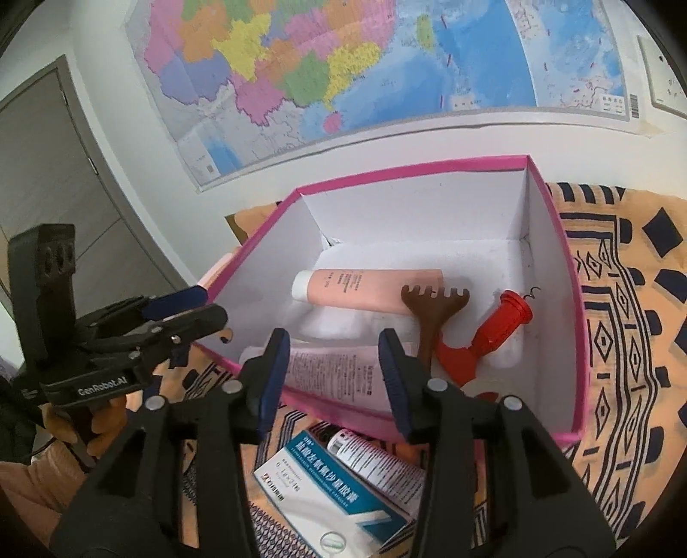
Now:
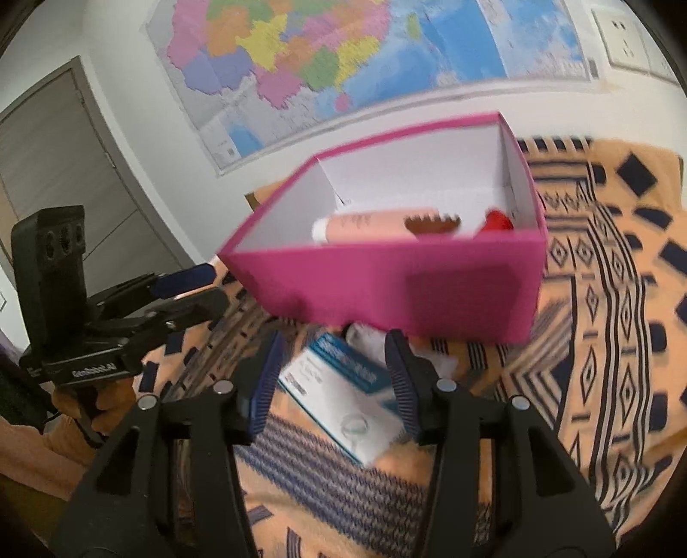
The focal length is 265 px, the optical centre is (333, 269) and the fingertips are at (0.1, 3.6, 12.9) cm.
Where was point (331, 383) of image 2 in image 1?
[309, 494]
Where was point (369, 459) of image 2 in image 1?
out of view
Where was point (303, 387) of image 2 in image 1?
[280, 492]
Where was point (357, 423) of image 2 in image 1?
[335, 539]
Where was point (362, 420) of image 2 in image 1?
[340, 537]
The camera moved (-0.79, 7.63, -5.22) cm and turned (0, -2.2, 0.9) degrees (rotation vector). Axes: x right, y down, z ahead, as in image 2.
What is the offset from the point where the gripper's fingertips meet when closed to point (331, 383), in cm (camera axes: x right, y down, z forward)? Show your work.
Match in image 1: (309, 494)
Lens distortion: too large to triangulate
Estimated depth ≈ 19.3 cm
Right of the camera ≈ -0.1 cm
Down from the camera ≈ 8.9 cm
Offset = (right, down, depth) − fingertips = (-0.1, 8.9, 19.3) − (0.1, 3.6, 12.9) = (-0.2, 5.3, 6.4) cm
Between the fingers? no
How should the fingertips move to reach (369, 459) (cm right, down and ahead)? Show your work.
Match in image 1: out of view, so can't triangulate
Estimated depth ≈ 13.3 cm
Right of the camera ≈ 2.3 cm
Down from the camera ≈ 11.9 cm
Offset = (right, down, depth) − fingertips = (2.3, 11.9, 13.3) − (0.1, 3.6, 12.9) = (2.2, 8.3, 0.4) cm
Between the fingers? no
